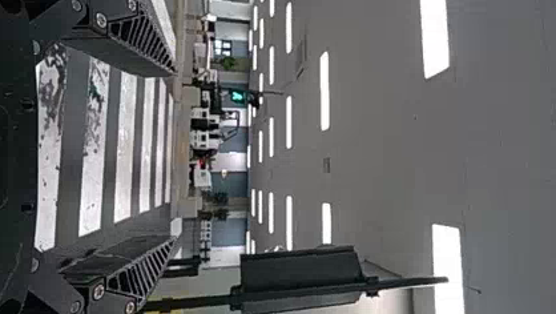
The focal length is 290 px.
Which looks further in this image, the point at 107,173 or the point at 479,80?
the point at 107,173

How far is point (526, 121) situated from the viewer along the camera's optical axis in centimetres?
156.7

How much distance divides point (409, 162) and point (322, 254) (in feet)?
4.34

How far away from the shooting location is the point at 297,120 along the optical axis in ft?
19.54

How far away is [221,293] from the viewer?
7.651 ft

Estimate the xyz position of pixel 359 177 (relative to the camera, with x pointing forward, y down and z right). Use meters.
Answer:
(3.390, 0.243, 0.964)

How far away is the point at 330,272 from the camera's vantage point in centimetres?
165.4

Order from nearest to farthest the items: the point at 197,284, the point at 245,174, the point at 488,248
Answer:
the point at 488,248, the point at 197,284, the point at 245,174

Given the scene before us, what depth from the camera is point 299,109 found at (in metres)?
5.82

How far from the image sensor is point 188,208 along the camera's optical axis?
6.60m

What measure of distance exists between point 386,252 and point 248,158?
896.5 cm

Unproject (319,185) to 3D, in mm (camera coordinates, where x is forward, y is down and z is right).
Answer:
(4651, 462, 675)

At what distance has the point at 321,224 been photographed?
4.59m

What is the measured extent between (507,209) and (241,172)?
1018.4 cm

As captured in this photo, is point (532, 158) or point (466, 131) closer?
point (532, 158)

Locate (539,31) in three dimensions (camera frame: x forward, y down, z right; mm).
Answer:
(1507, -670, 1389)

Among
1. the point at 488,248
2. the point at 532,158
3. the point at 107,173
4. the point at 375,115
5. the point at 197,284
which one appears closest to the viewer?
the point at 532,158

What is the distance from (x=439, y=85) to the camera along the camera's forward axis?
2.18 metres

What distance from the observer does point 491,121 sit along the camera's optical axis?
1.76 m

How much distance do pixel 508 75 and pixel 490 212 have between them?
831 mm

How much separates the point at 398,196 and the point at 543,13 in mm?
1641

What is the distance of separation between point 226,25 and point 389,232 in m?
10.30

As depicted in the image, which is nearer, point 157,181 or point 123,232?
point 123,232
